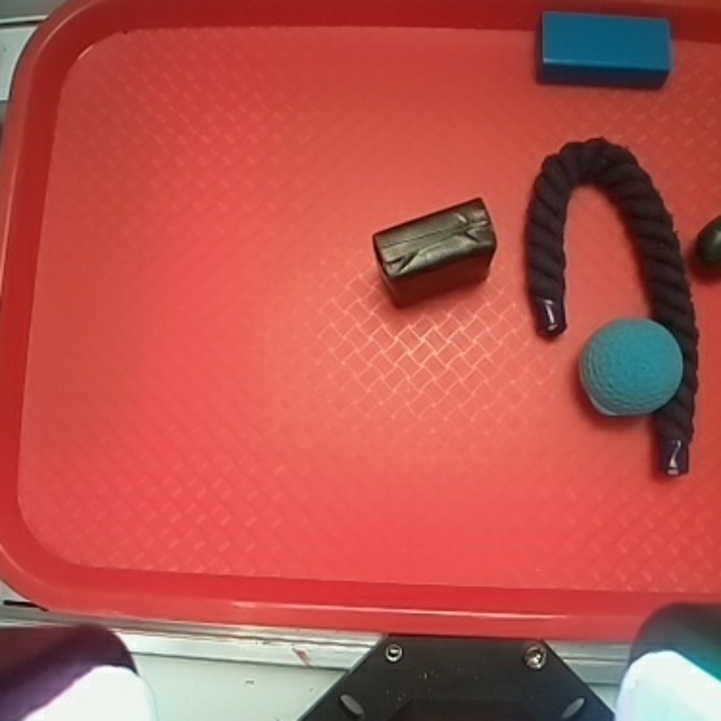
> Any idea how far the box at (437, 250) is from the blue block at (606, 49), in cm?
~14.2 centimetres
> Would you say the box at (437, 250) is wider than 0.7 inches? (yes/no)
Yes
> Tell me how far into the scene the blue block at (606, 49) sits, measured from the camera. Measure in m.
~0.289 metres
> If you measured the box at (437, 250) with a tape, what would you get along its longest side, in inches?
~1.9 inches
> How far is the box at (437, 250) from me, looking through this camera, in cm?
~25.6 centimetres
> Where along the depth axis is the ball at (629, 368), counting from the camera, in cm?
~25.4 centimetres
